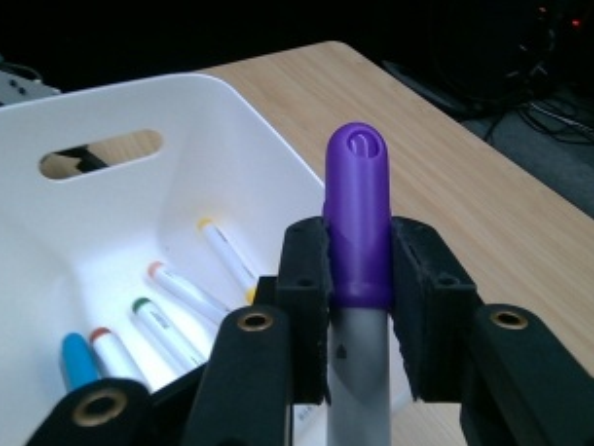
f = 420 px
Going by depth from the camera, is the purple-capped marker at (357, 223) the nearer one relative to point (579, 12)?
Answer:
Yes
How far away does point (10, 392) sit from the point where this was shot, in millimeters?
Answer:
It's roughly 233 millimeters from the lens.
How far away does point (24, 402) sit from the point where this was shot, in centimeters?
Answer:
I'd estimate 24.6 centimeters.
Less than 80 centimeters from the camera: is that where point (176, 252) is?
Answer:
Yes
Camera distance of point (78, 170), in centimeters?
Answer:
Looks like 41.2 centimeters.
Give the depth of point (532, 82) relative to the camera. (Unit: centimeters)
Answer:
The depth is 174.3 centimeters.
